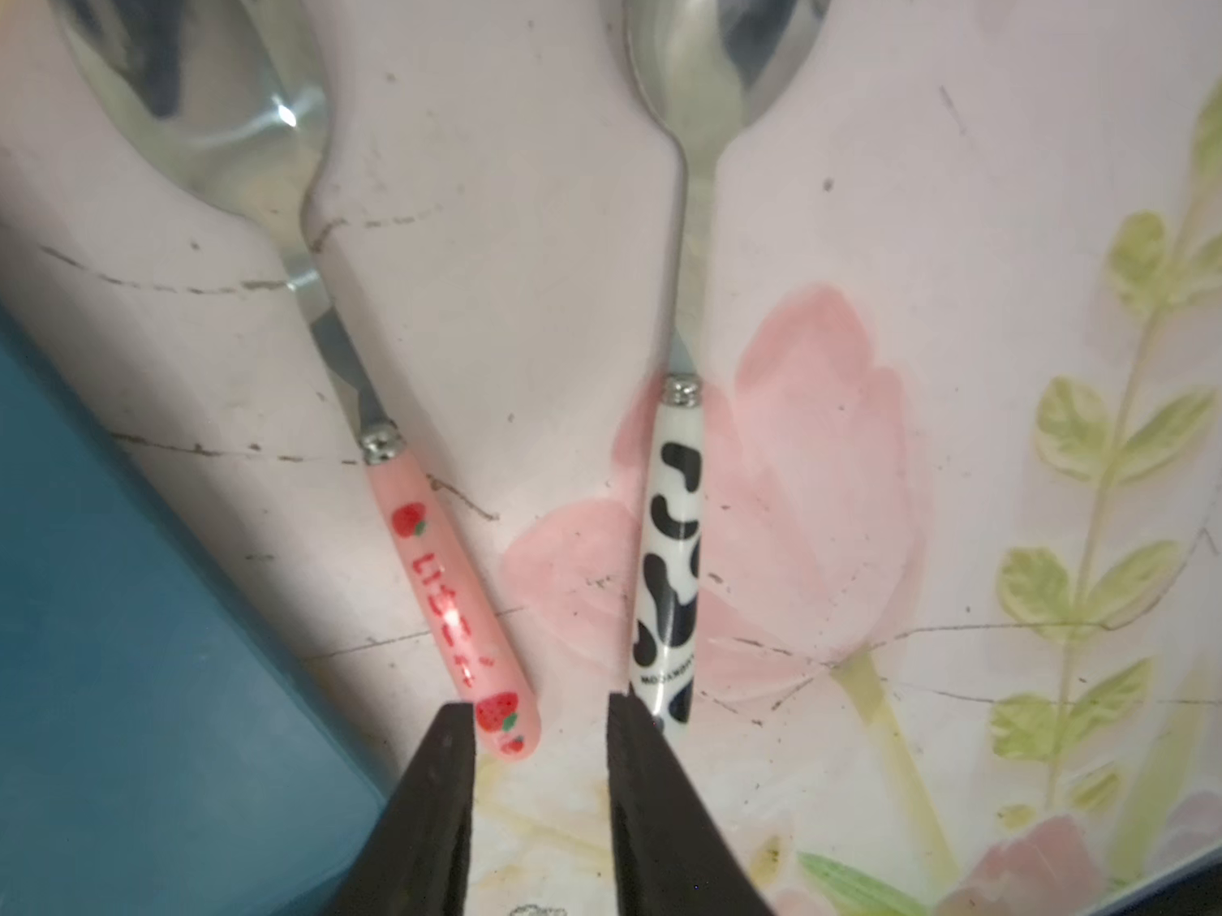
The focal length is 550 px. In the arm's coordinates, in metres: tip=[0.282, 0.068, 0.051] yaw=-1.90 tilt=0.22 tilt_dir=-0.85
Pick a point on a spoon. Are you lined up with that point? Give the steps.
Spoon: at (182, 21)
Spot straight below the gripper: (520, 599)
Error right in the picture ≈ -0.052 m
Error up in the picture ≈ 0.106 m
Picture right, in the arm's axes = (cos(yaw), sin(yaw)) = (cos(-1.90), sin(-1.90)) = (-0.323, -0.946)
Picture up, in the arm's axes = (-sin(yaw), cos(yaw)) = (0.946, -0.323)
Move = error right × picture right + error up × picture up = -0.052 × (-0.323, -0.946) + 0.106 × (0.946, -0.323) = (0.117, 0.015) m
New position = tip + move = (0.282, 0.068) + (0.117, 0.015) = (0.399, 0.083) m
Distance to move = √(0.117² + 0.015²) = 0.118 m
Lined up (within 0.02 m)? 0.118 ≥ 0.02, so no
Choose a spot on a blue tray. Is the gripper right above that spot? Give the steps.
Blue tray: at (48, 735)
Spot straight below the gripper: (520, 599)
Error right in the picture ≈ -0.109 m
Error up in the picture ≈ -0.025 m
Picture right, in the arm's axes = (cos(yaw), sin(yaw)) = (cos(-1.90), sin(-1.90)) = (-0.323, -0.946)
Picture up, in the arm's axes = (-sin(yaw), cos(yaw)) = (0.946, -0.323)
Move = error right × picture right + error up × picture up = -0.109 × (-0.323, -0.946) + (-0.025) × (0.946, -0.323) = (0.012, 0.111) m
New position = tip + move = (0.282, 0.068) + (0.012, 0.111) = (0.294, 0.179) m
Distance to move = √(0.012² + 0.111²) = 0.112 m
Lined up (within 0.02 m)? 0.112 ≥ 0.02, so no
